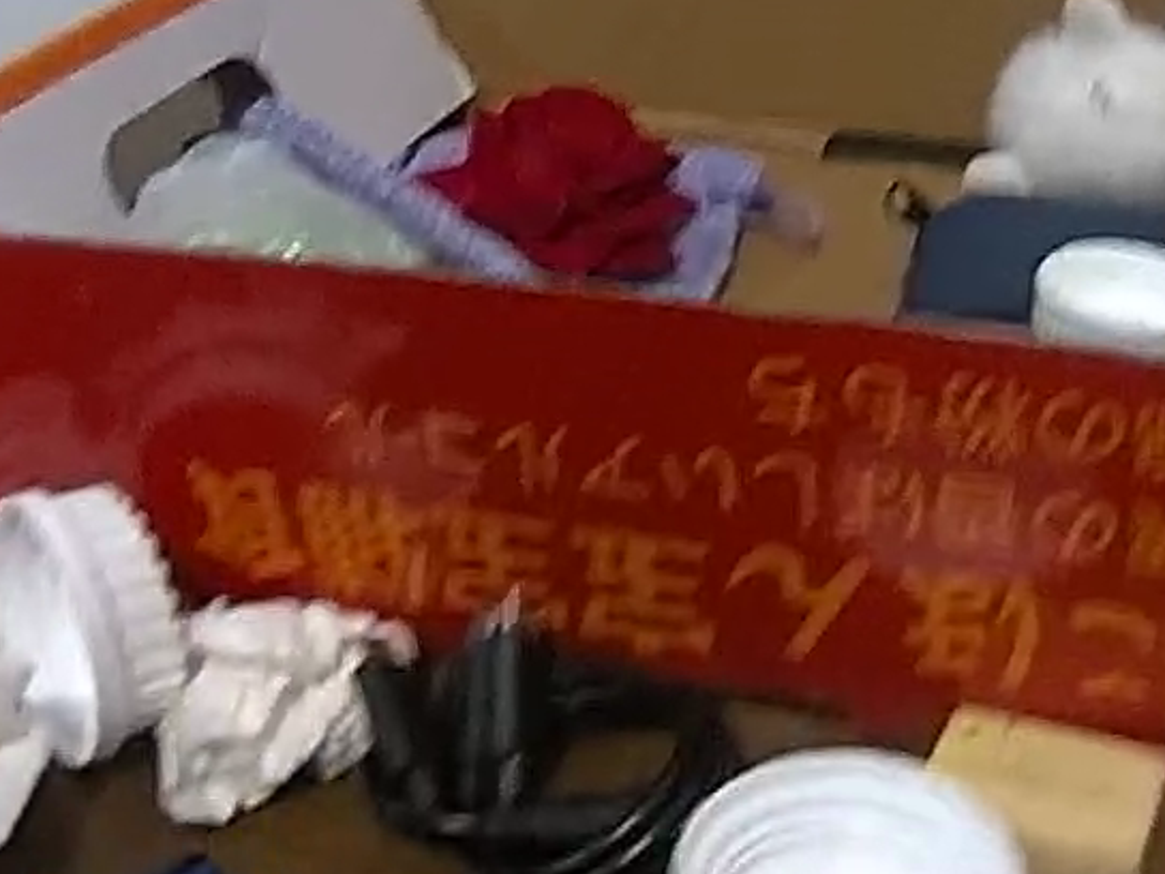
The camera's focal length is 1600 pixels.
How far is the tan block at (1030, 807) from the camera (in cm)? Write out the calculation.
True size ≈ 2.7 cm
Edge pixels: (953, 787), (1150, 839)
Size in the image = √((1150 - 953)² + (839 - 787)²) = 204 px
Depth = focal length · true size / size in the image = 1600 · 2.7 / 204 = 21.2 cm
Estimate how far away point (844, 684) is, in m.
0.226
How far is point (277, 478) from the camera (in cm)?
23.5
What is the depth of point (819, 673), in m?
0.226
